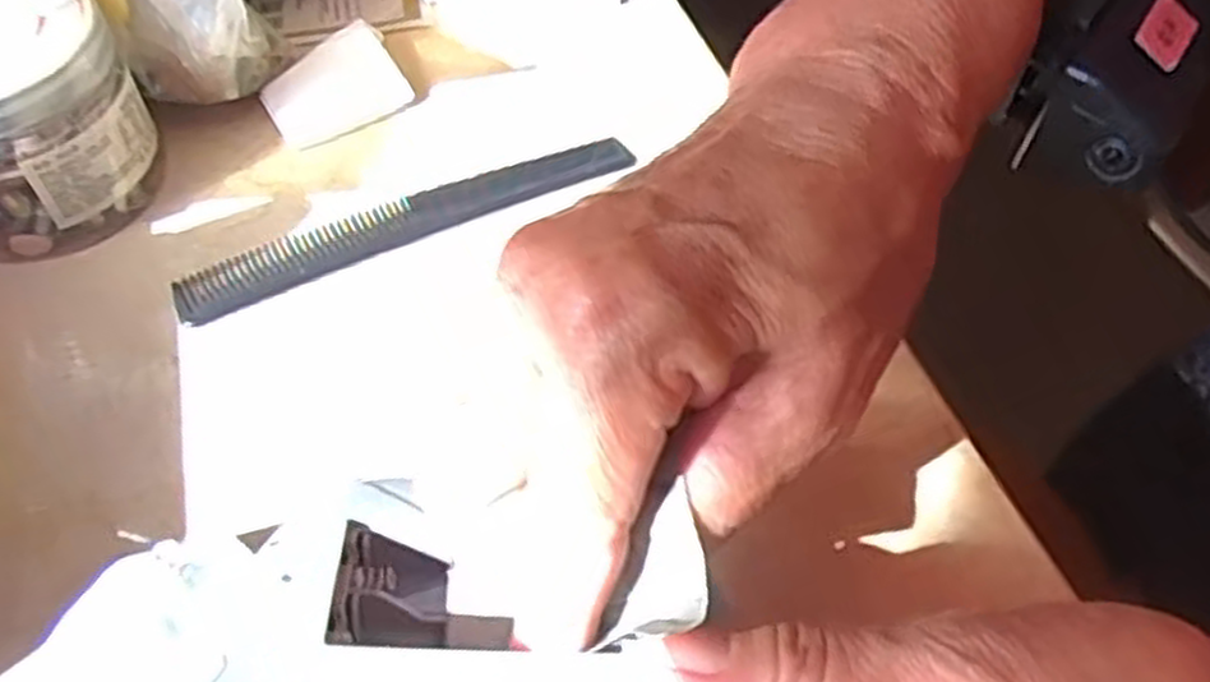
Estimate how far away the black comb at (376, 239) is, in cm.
35.8
